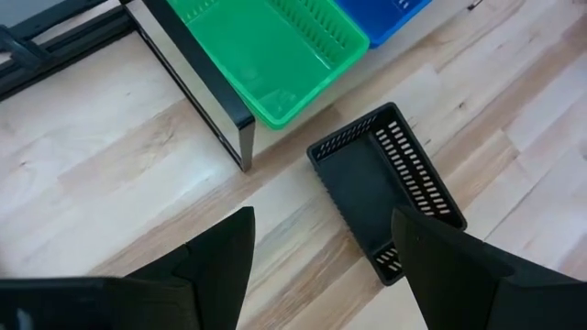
Reading the photo left to right like a line of English text, do you come to the black basket @ [385, 187] after or before the photo's centre?
after
If you stood in front of the camera looking at it, would the black basket @ [385, 187] be on your left?
yes
